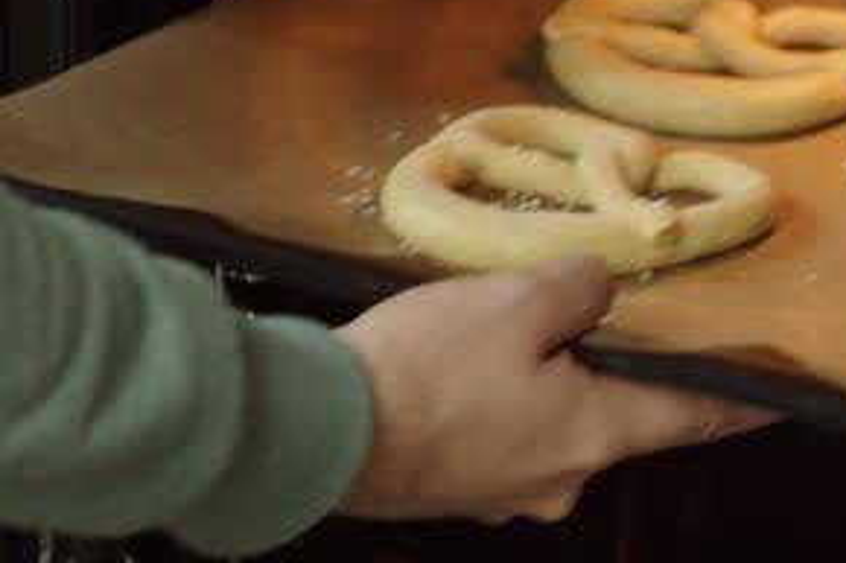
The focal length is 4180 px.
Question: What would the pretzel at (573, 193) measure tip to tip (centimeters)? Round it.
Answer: About 13 cm

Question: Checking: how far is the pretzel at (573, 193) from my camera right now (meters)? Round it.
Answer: About 1.47 m

